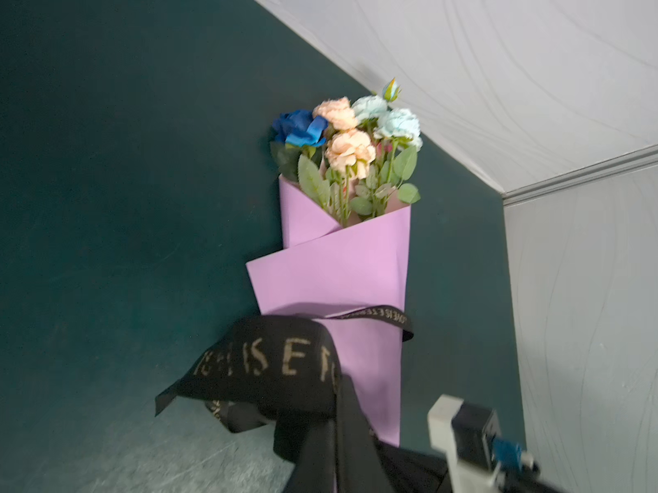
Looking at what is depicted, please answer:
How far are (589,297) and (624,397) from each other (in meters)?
0.190

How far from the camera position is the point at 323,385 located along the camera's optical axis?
84 millimetres

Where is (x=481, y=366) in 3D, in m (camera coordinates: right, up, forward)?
(0.320, -0.234, 0.578)

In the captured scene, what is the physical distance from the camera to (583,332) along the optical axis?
620 millimetres

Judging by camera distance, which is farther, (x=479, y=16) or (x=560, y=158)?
(x=560, y=158)

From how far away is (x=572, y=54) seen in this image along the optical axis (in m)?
0.420

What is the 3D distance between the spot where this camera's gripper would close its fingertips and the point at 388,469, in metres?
0.256

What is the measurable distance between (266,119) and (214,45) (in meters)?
0.104

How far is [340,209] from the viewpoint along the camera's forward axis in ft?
1.356

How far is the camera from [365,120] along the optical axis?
43.7 centimetres

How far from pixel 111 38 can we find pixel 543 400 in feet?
3.204

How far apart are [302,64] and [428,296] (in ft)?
1.422

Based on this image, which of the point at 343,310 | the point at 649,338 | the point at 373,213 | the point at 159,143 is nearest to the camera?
the point at 159,143

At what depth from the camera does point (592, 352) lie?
602 mm

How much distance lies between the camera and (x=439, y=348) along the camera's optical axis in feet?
1.667

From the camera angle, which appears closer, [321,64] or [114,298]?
[114,298]

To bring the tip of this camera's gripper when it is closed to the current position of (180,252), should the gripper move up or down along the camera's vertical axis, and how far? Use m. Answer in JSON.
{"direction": "up", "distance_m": 0.042}

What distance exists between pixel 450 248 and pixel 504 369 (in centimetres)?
29.9

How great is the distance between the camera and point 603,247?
62.4cm

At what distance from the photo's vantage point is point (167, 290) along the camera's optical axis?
28.3 cm

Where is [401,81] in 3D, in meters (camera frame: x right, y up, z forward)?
(0.139, 0.294, 0.515)

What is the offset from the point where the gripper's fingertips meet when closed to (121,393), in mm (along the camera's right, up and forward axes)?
(-184, -73, 155)

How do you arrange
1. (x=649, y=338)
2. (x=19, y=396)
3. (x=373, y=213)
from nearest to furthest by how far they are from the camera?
(x=19, y=396), (x=373, y=213), (x=649, y=338)

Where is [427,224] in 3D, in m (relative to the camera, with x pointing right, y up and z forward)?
(0.200, 0.043, 0.554)

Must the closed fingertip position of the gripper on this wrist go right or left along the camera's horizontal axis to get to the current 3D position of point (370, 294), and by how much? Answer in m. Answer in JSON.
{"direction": "right", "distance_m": 0.058}

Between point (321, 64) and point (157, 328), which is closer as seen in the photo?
point (157, 328)

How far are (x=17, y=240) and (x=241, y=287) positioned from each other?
18.5 cm
